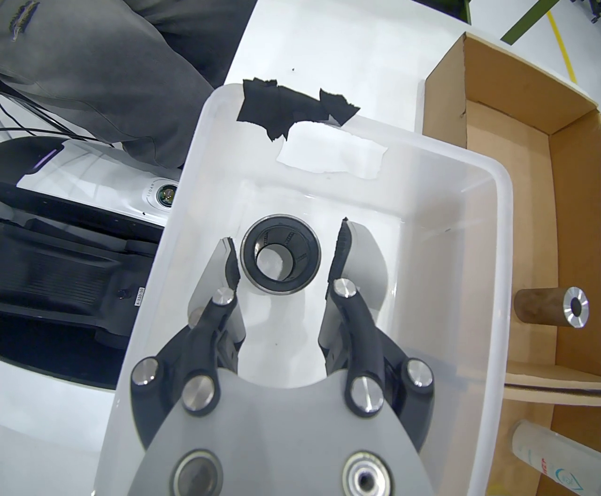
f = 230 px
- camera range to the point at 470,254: 14.5 centimeters
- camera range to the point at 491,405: 11.0 centimeters
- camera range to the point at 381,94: 25.5 centimeters
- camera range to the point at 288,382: 18.9 centimeters
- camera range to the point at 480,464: 10.4 centimeters
